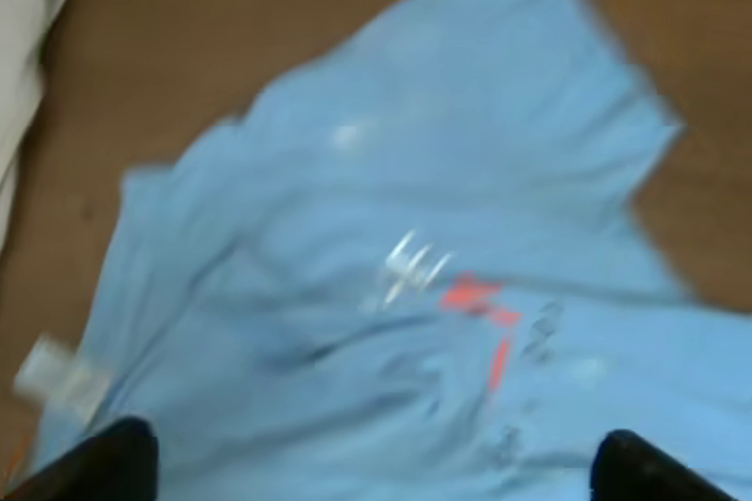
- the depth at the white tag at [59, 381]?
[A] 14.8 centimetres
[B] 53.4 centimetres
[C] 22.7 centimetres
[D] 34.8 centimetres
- D
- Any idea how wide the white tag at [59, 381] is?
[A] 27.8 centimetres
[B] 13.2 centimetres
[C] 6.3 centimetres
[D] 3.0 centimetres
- D
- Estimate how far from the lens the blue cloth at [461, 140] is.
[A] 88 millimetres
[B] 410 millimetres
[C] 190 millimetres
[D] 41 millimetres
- B
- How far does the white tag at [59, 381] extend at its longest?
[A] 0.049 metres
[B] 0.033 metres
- A
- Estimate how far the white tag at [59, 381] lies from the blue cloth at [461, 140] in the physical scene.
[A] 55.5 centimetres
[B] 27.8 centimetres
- B
